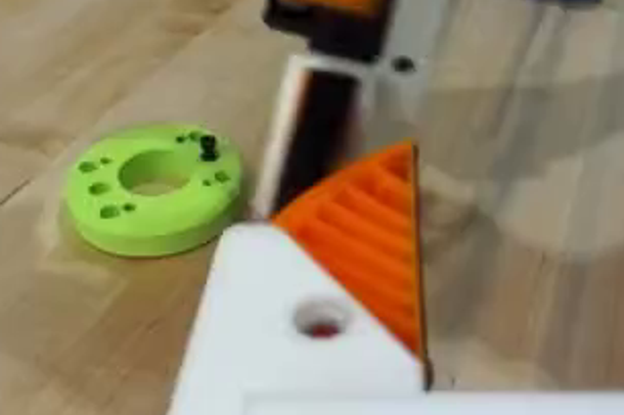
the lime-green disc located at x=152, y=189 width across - 84 millimetres
